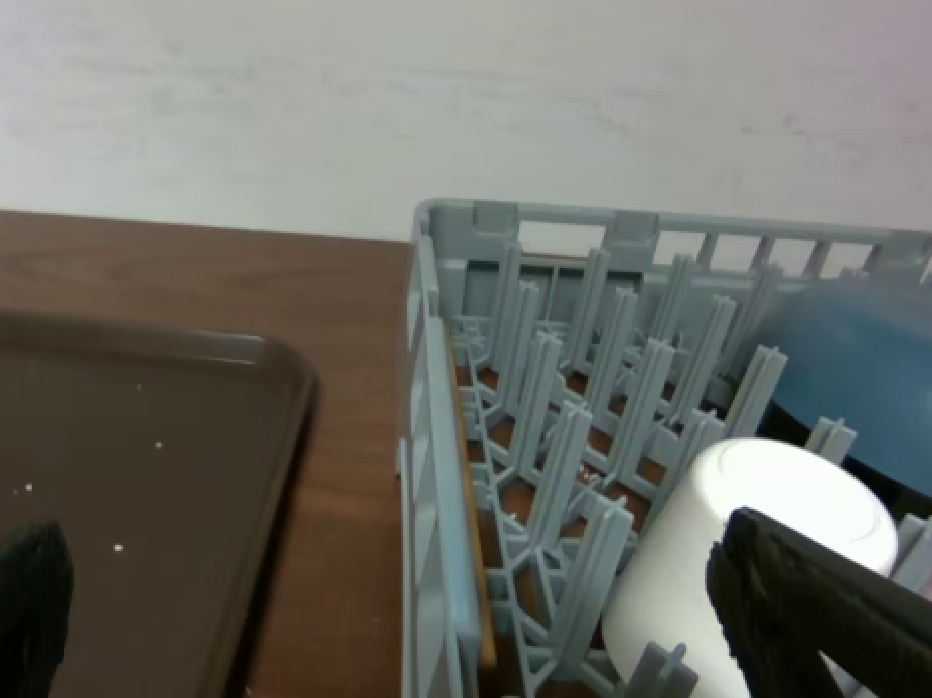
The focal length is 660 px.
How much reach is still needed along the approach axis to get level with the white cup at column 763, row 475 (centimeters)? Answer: 9.9
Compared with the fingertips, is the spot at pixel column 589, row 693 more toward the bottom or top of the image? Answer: bottom
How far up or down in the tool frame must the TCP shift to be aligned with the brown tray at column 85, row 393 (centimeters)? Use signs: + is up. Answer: -12.3
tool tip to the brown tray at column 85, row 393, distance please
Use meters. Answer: 0.343
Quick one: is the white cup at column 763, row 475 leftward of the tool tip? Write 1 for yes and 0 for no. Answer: 0
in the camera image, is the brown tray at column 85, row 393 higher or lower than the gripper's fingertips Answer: higher
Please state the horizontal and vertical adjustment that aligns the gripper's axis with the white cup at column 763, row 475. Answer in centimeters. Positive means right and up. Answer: [12.2, -5.6]
